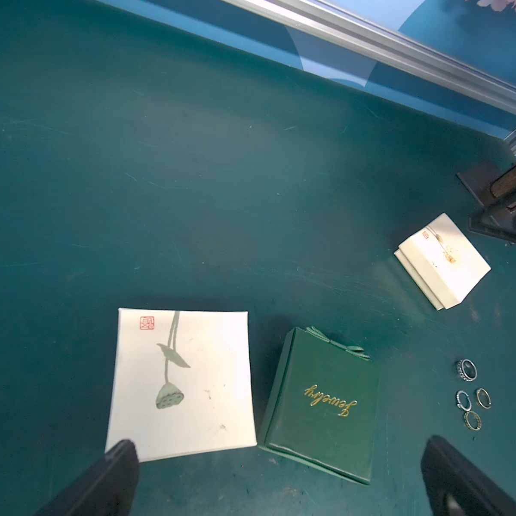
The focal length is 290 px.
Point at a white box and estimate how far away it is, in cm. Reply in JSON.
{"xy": [444, 264], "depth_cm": 32.1}
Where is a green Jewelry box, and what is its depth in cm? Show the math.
Location: (320, 413)
Opposite edges: (272, 388), (375, 416)
Span in pixels = √((375 - 272)² + (416 - 388)²) = 107 px
Real span ≈ 8.4 cm
Depth = focal length · real span / span in pixels = 290 · 8.4 / 107 = 22.8 cm
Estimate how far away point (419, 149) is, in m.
0.470
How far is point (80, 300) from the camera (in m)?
0.213
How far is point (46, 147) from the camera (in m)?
0.251
